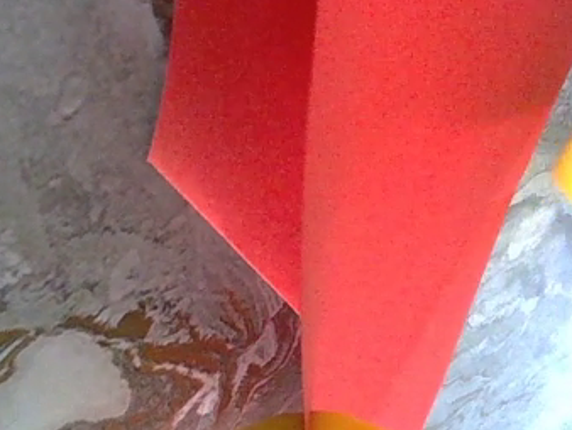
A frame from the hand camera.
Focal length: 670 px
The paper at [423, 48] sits 9.4 centimetres from the camera.
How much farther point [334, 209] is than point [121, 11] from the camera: 3.6 centimetres.
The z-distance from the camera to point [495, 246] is 15.9 centimetres.
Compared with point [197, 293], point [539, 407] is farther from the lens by 21.1 centimetres.
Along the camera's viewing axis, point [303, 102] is 8.0 centimetres out.
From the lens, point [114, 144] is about 6.8 centimetres away.
